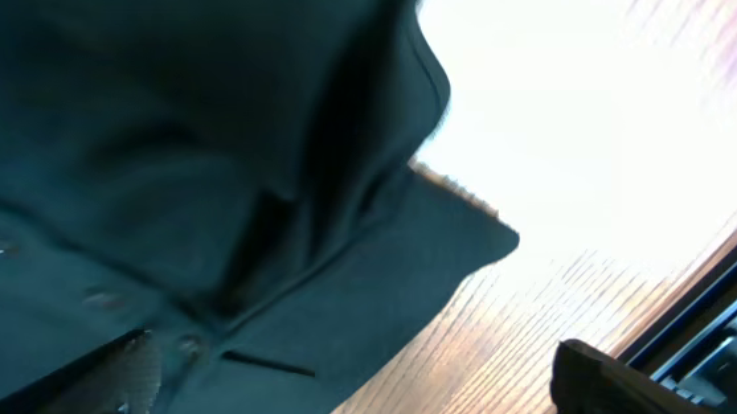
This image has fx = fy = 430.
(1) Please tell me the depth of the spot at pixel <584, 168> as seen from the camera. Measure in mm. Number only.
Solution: 181
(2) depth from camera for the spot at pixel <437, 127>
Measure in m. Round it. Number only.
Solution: 0.15
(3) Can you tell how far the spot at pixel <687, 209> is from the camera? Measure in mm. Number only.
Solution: 208
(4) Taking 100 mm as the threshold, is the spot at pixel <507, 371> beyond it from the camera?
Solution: Yep.
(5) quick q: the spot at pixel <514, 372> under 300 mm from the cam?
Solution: Yep.
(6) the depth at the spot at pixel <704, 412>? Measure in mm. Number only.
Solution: 64
